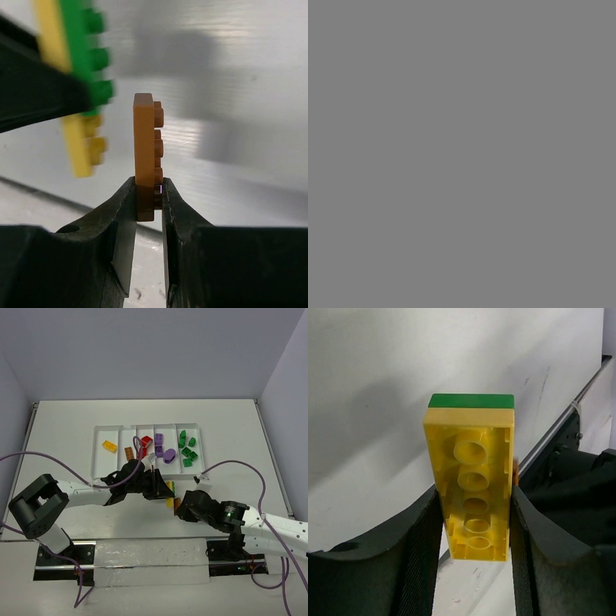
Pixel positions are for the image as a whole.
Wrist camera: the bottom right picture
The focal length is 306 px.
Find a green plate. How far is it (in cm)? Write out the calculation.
Location: (471, 401)
Edges: (430, 400), (514, 401)
Apparent size = sqrt((514 - 430)^2 + (401 - 400)^2) = 84 px
Real size: about 2.9 cm
Depth = focal length * real size / apparent size = 306 * 2.9 / 84 = 10.6 cm
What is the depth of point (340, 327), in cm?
15.5
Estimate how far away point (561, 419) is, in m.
0.443
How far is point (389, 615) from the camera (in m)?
0.068
